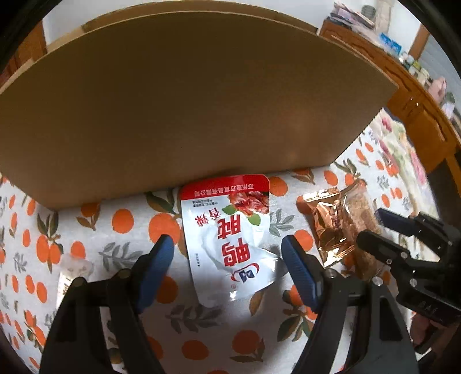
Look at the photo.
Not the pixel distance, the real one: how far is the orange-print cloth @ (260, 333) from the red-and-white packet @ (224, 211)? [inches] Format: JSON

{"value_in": 3.9}

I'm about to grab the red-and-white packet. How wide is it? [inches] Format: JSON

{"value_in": 2.3}

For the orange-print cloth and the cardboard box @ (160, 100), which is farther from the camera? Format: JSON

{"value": "orange-print cloth"}

